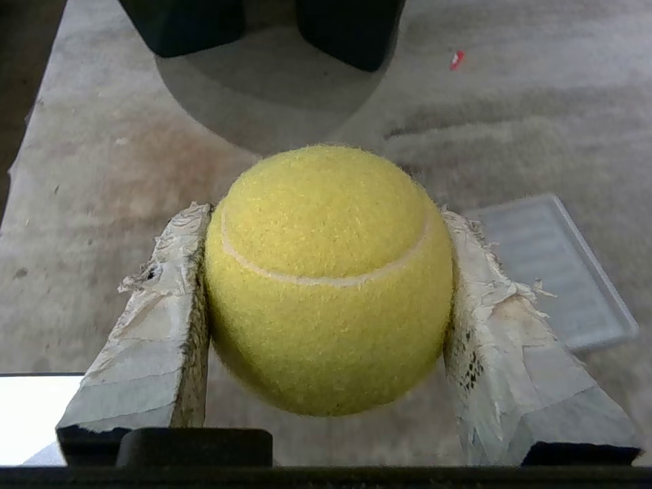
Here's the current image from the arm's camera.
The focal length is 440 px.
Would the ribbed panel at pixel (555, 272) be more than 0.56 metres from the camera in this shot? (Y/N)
Y
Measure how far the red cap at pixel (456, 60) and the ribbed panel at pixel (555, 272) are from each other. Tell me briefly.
Straight line: 0.525 metres.
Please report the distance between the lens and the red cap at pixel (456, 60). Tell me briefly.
1.004 metres, roughly.
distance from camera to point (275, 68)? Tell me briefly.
Depth: 1.006 metres.
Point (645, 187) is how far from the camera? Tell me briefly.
The depth is 0.839 metres.
